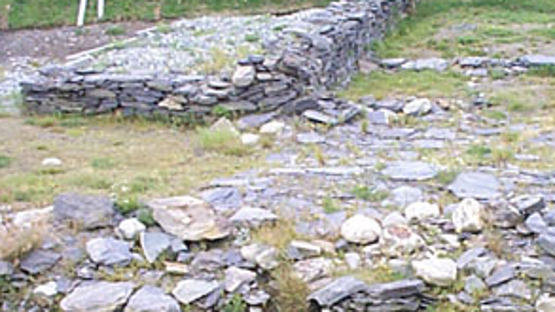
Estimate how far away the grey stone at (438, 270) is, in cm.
696.5
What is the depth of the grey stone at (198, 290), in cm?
711.3
